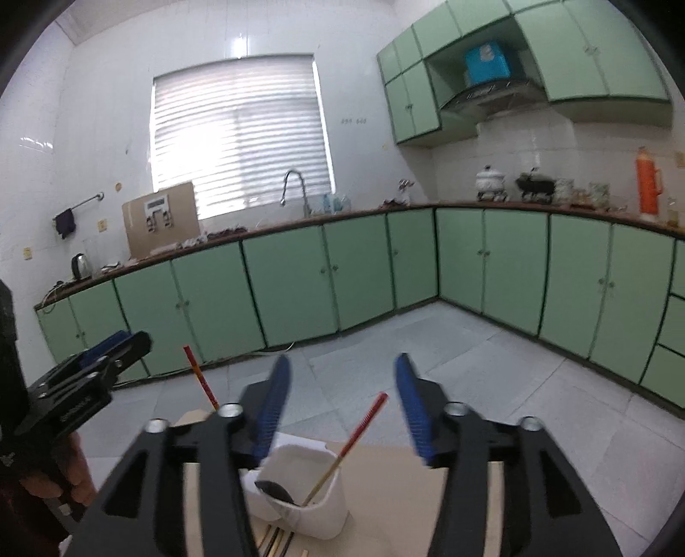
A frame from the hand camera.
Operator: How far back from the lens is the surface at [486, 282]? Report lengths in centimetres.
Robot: 152.2 centimetres
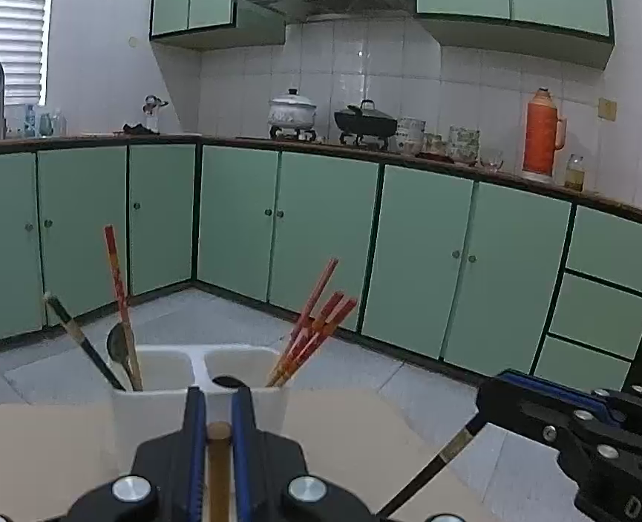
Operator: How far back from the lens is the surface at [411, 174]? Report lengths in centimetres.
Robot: 164.9 centimetres
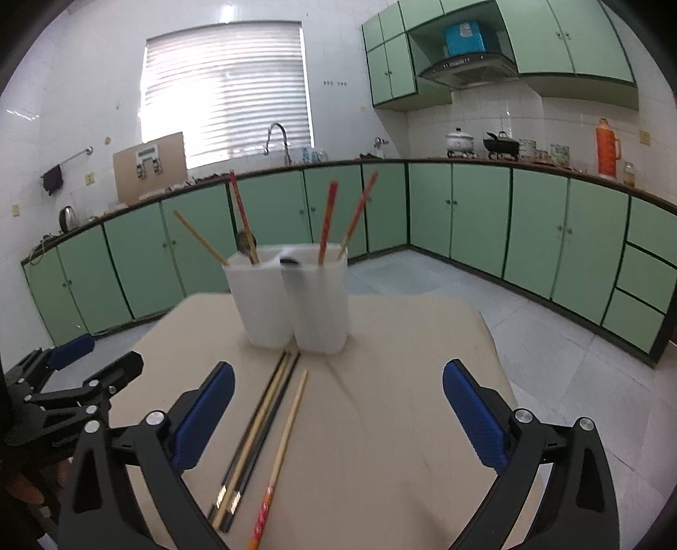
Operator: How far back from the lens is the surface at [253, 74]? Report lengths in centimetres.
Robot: 153.6 centimetres
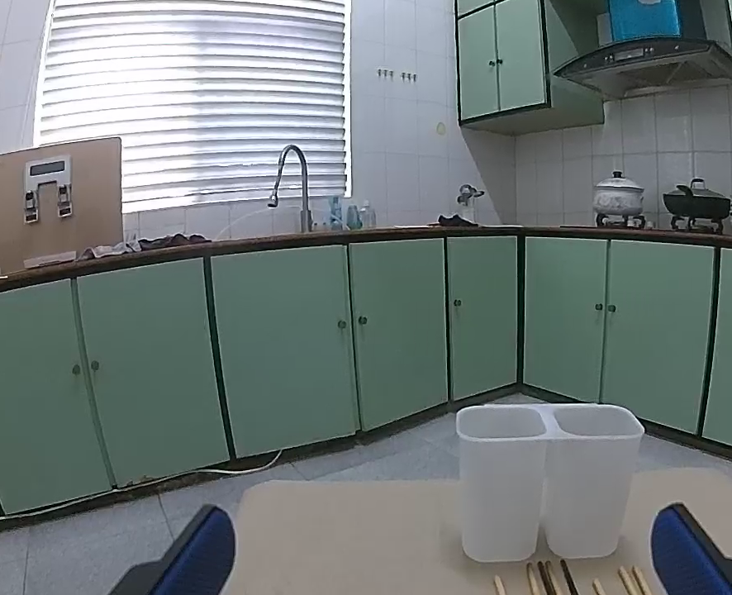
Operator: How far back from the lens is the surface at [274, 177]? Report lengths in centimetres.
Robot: 220.0 centimetres
